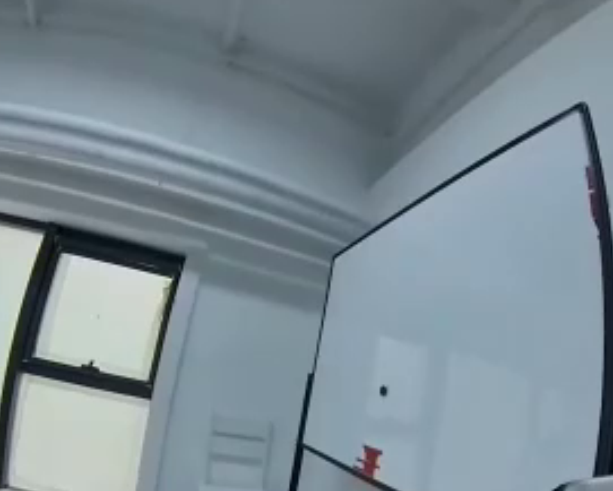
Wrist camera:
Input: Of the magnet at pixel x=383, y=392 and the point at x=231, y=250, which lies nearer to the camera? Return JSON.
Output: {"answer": "magnet at pixel x=383, y=392"}
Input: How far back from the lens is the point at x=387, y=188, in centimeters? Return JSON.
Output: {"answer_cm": 224.7}
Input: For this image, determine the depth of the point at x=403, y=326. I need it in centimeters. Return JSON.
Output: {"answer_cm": 98.6}
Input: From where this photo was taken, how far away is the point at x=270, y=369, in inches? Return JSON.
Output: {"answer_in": 77.9}
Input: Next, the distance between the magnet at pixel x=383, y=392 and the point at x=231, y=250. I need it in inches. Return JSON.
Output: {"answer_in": 58.6}
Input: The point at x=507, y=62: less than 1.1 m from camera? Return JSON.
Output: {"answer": false}
